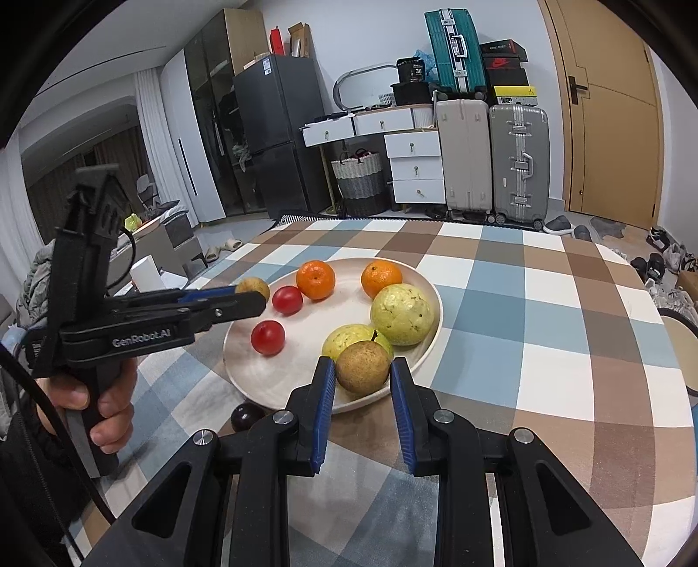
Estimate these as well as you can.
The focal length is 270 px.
1. Give an estimate of the distance between the table located at 568,331 and point 251,124. Answer in a sentence.
Going straight from the table located at 568,331 to point 251,124 covers 278.2 cm.
2. Between the dark plum located at 244,416 and the table located at 568,331, how much farther out is the latter? Answer in a sentence.
Relative to the dark plum located at 244,416, the table located at 568,331 is further back by 2.4 cm.
3. Depth estimate for point 237,166, please. Answer in a sentence.
Point 237,166 appears at a camera distance of 255.7 cm.
4. Is the separation between the beige plate located at 256,374 and the camera under 10 cm? Yes or no?
No.
5. Is it the case that point 299,399 lies farther from the camera than point 183,173? Yes or no?
No.
6. How much distance separates the camera from point 371,246? Answer in a sentence.
The z-distance from the camera to point 371,246 is 34.5 cm.
